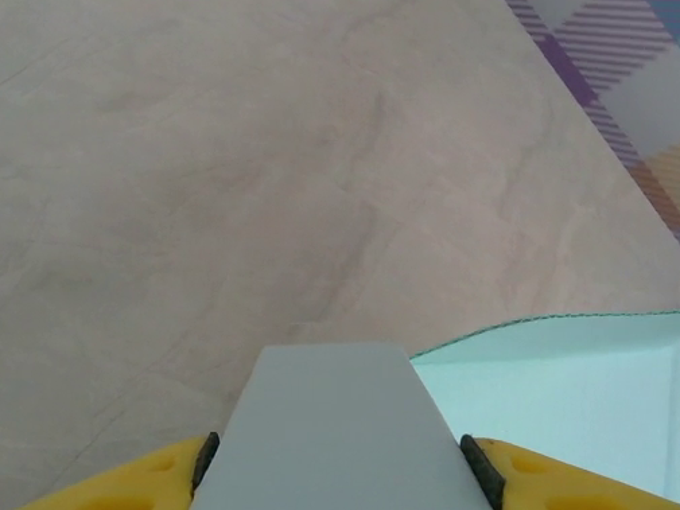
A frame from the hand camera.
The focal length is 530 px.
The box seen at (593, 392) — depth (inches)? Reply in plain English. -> The estimated depth of the box seen at (593, 392) from the camera is 6.6 inches.
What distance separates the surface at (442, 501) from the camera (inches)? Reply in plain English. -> Relative to the camera, the surface at (442, 501) sits at a depth of 2.7 inches.
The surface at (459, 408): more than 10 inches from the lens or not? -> No.
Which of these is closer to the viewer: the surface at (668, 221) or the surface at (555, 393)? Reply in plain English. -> Between the surface at (668, 221) and the surface at (555, 393), the one closer to the camera is the surface at (555, 393).
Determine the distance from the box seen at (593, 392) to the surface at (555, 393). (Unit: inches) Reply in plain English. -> The box seen at (593, 392) and the surface at (555, 393) are 0.5 inches apart.
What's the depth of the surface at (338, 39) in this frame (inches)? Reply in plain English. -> The surface at (338, 39) has a depth from the camera of 15.1 inches.
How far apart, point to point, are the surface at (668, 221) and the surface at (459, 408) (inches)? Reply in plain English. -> In the real scene, the surface at (668, 221) and the surface at (459, 408) are separated by 22.3 inches, point to point.
